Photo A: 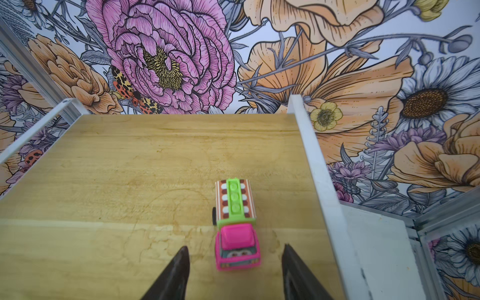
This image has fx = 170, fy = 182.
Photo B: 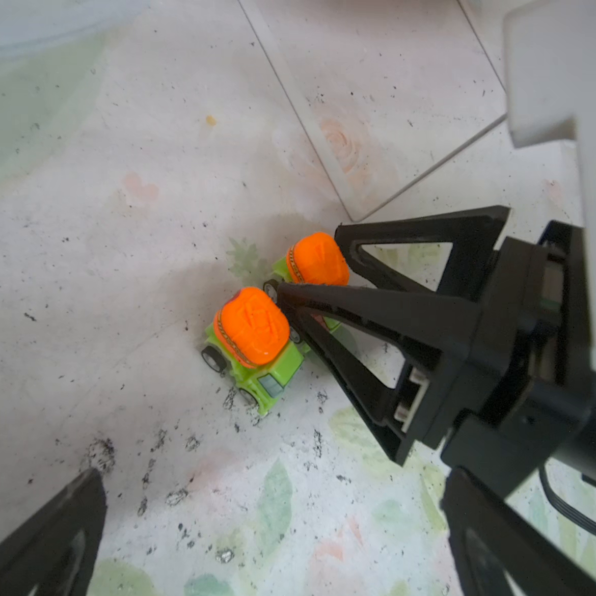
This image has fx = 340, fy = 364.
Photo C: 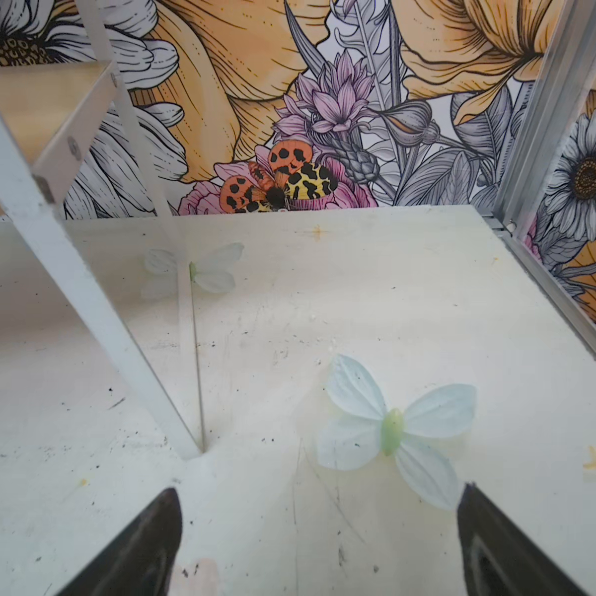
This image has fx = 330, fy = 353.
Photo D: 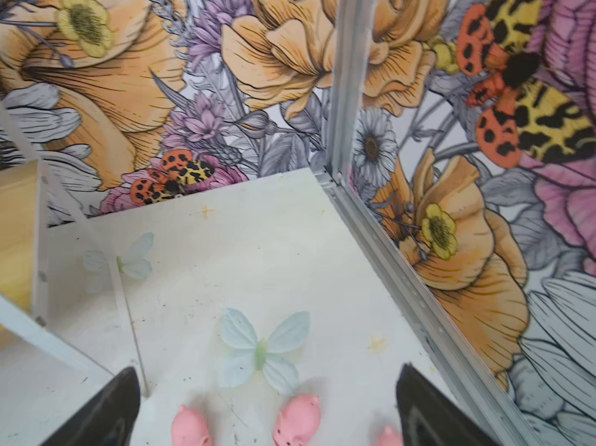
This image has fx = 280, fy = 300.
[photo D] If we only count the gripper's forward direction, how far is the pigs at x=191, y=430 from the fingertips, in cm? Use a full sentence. In the gripper's forward direction, the gap from the tips to the pigs at x=191, y=430 measures 7.9 centimetres.
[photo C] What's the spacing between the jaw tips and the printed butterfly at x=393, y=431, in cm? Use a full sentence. Measured from the fingertips, the printed butterfly at x=393, y=431 is 13.4 centimetres away.
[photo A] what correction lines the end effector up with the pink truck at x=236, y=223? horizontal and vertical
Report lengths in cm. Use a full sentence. Lining up the fingers on the pink truck at x=236, y=223 means moving them 0.2 centimetres right and 0.8 centimetres up.
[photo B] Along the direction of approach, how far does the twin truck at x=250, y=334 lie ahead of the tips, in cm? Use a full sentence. The axial distance from the jaws to the twin truck at x=250, y=334 is 5.5 centimetres.
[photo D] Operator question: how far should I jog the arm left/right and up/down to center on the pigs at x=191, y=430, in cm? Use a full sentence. For a straight-on approach to the pigs at x=191, y=430, shift the end effector 6.4 centimetres left and 17.2 centimetres down.
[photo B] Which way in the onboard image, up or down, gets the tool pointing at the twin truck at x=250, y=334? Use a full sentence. Going by the hand-eye camera, the hand must shift toward the twin truck at x=250, y=334 up.
